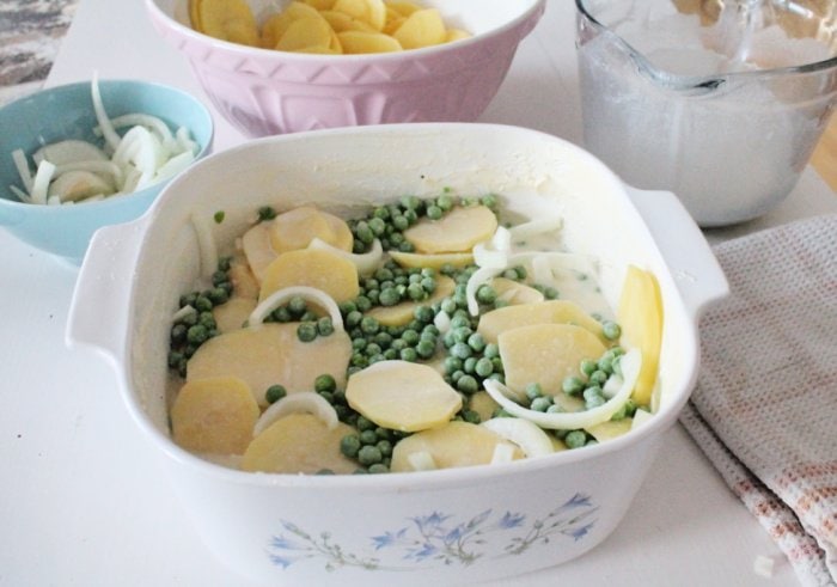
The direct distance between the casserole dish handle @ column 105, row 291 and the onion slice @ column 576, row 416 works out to twenty centimetres.
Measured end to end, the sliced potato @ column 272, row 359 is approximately seven centimetres.
